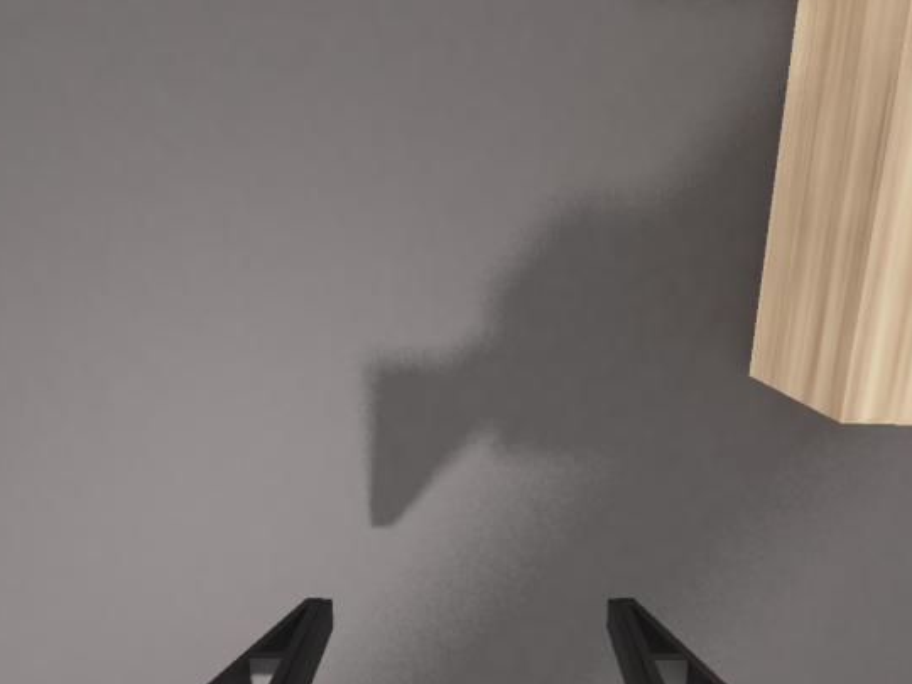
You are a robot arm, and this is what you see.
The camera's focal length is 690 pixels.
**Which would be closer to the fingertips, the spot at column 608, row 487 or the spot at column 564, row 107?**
The fingertips lie closer to one of the spot at column 608, row 487 and the spot at column 564, row 107: the spot at column 608, row 487.

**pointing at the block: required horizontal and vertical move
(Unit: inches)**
Relative to where the gripper currently aims, the block lies 2.9 inches right and 3.3 inches up.

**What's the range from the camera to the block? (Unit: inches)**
The block lies at roughly 4.7 inches from the camera.

